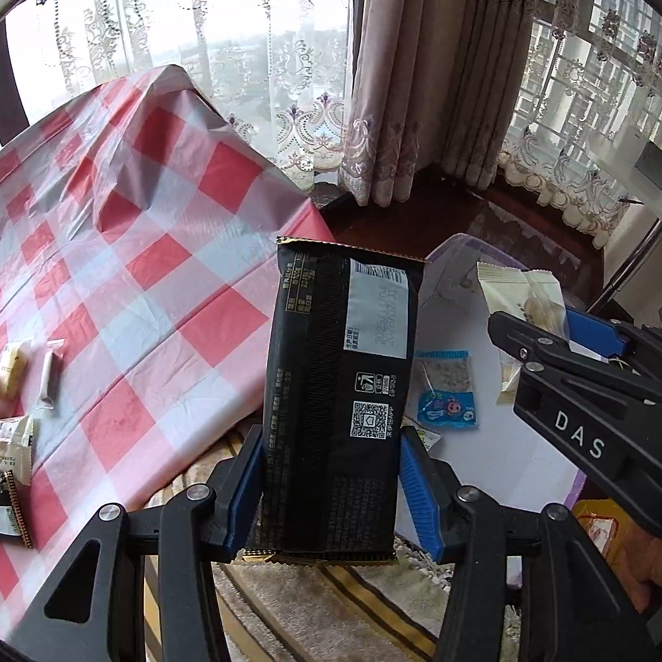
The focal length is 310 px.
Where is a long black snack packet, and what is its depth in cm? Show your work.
Location: (337, 386)
Endpoints: (265, 397), (403, 411)
Size in the image = sqrt((403 - 265)^2 + (411 - 397)^2) = 139 px
Physical size: about 4.9 cm
Depth = focal length * physical size / size in the image = 310 * 4.9 / 139 = 10.9 cm
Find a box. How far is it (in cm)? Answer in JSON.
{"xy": [515, 458], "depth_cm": 31.6}
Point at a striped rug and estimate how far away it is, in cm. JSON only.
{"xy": [337, 611], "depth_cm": 10.1}
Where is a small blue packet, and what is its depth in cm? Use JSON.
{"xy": [447, 389], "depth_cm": 34.3}
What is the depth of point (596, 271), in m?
1.220
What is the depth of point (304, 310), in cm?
11.1
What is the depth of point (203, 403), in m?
0.194
